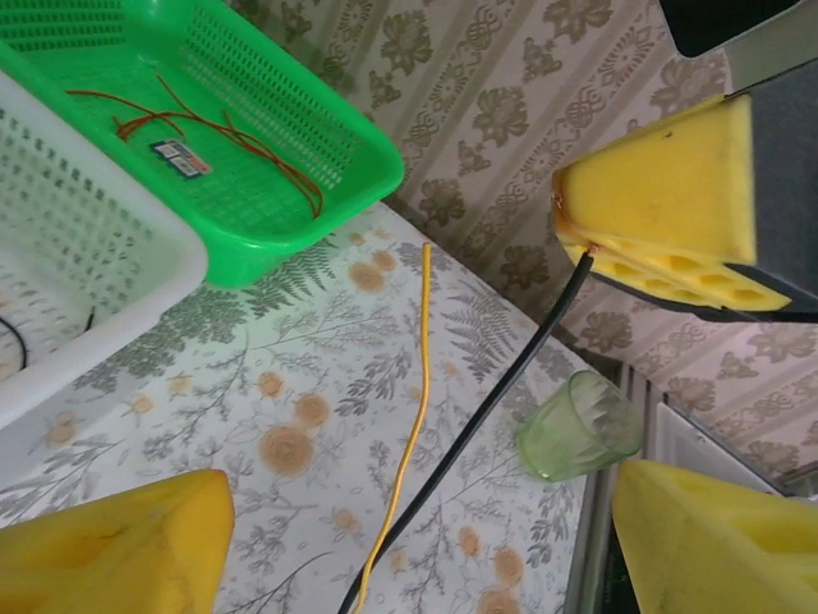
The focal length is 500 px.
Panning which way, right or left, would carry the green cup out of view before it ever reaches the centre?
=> left
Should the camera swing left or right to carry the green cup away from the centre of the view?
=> left
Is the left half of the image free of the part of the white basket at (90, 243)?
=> no
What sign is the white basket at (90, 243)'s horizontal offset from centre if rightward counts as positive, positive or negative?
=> negative
